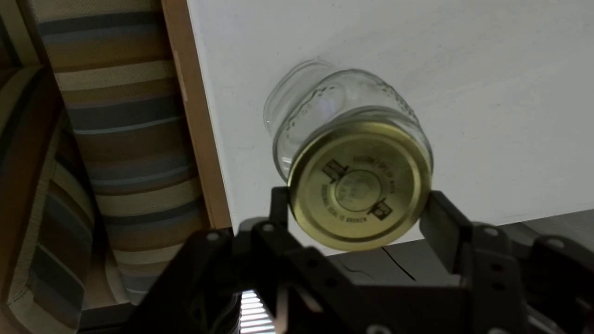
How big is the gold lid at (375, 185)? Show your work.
Physical size ≈ 6.6 cm
Edge pixels: (287, 182), (429, 188)
Size in pixels = √((429 - 287)² + (188 - 182)²) = 142 px
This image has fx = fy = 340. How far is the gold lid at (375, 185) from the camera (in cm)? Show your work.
Depth = focal length × physical size / size in pixels = 340 × 6.6 / 142 = 15.8 cm
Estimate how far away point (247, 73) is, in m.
0.299
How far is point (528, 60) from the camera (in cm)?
33.2
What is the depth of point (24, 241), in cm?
30.2
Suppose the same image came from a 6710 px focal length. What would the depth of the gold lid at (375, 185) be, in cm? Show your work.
Depth = focal length × physical size / size in pixels = 6710 × 6.6 / 142 = 311.9 cm
